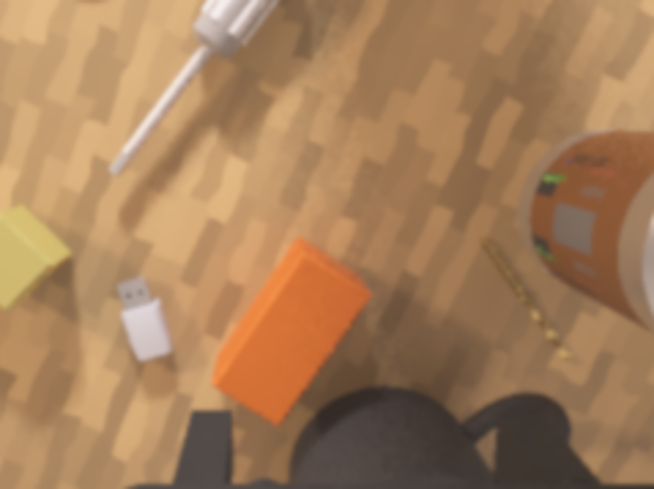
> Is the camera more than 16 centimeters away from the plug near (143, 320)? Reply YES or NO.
YES
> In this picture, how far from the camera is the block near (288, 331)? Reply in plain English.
About 27.7 centimeters.
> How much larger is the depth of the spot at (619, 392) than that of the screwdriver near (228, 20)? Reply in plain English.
Depth difference is 6.2 centimeters.
